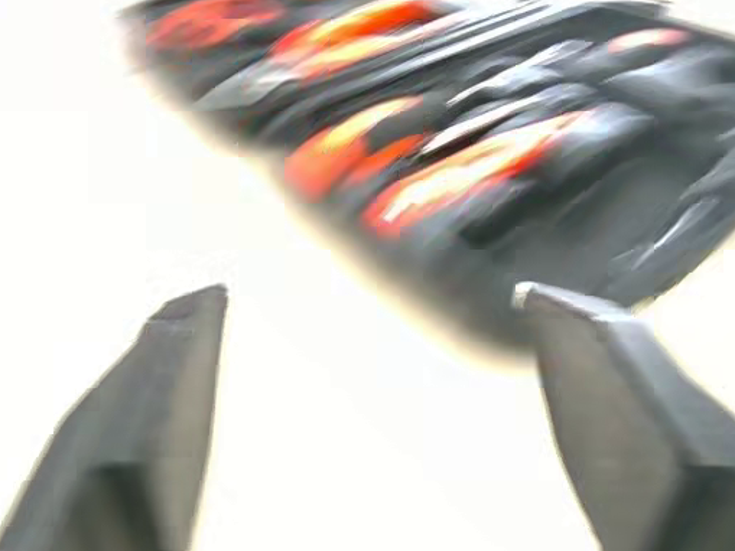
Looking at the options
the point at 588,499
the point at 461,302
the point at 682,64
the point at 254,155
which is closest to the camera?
the point at 588,499

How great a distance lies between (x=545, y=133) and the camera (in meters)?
0.22

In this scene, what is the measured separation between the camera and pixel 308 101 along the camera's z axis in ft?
0.79

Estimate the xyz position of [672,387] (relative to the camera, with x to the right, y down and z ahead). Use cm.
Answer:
(3.9, 1.4, 7.5)

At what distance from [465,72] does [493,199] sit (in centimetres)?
9.6

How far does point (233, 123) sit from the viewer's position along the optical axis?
0.767ft

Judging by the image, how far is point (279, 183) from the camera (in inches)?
8.23

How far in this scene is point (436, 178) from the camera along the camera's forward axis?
0.20m

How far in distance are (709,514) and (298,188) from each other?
0.529 feet

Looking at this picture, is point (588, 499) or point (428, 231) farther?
point (428, 231)

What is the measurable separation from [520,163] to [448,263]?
0.171 feet

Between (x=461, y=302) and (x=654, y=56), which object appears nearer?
(x=461, y=302)

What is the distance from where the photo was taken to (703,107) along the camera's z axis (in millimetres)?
244

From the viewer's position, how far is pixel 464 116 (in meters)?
0.23

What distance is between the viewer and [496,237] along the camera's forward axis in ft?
0.63

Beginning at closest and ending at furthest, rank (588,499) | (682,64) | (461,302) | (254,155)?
(588,499), (461,302), (254,155), (682,64)

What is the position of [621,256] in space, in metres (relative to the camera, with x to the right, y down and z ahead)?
(0.081, -0.006, 0.189)

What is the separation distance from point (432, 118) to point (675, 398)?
0.17m

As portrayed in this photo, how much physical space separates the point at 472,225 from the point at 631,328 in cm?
10.7

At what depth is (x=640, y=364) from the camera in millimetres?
78

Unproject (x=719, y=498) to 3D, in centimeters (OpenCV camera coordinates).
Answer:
(4.4, 2.8, 7.4)

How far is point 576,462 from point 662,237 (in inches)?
5.11

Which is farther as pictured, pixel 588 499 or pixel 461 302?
pixel 461 302
